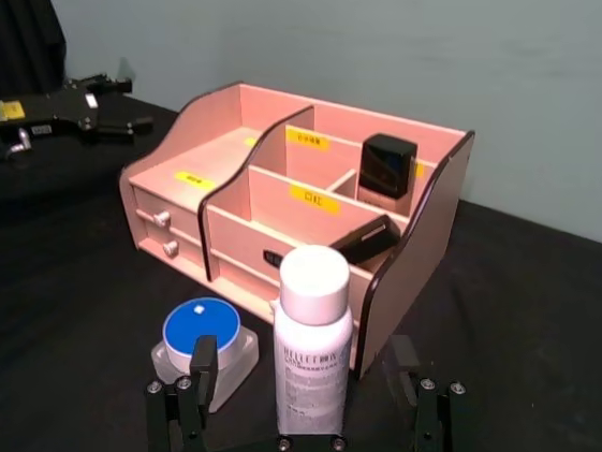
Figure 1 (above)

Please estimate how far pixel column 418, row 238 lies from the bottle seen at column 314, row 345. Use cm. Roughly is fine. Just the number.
15
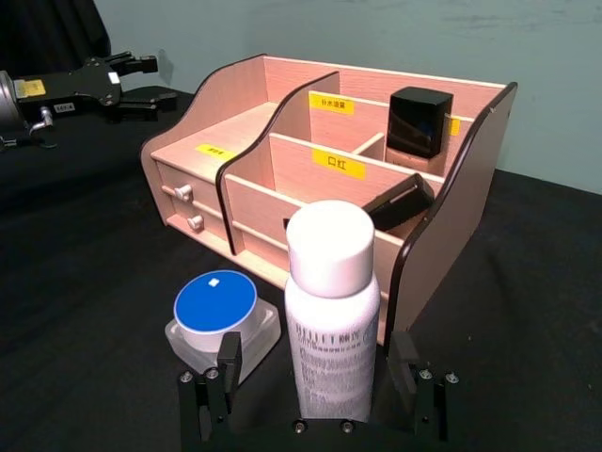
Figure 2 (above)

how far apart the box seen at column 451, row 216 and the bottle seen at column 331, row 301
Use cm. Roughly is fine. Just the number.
15
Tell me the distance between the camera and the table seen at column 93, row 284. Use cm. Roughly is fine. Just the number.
34
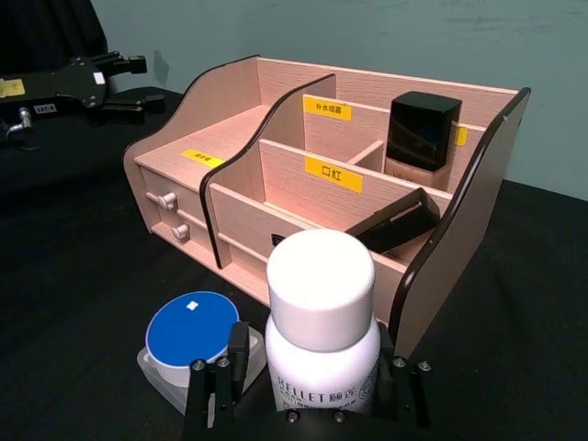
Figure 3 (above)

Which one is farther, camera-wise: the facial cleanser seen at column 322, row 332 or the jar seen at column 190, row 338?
jar
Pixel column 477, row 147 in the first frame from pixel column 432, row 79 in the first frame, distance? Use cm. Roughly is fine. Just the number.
10
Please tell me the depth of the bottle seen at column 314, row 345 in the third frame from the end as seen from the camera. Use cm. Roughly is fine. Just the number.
21
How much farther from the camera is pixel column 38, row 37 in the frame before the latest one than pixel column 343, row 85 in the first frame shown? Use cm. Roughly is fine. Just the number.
28
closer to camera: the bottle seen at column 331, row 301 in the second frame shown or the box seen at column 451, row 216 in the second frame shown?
bottle
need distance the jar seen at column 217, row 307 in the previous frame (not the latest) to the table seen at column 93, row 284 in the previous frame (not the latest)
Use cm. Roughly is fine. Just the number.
17
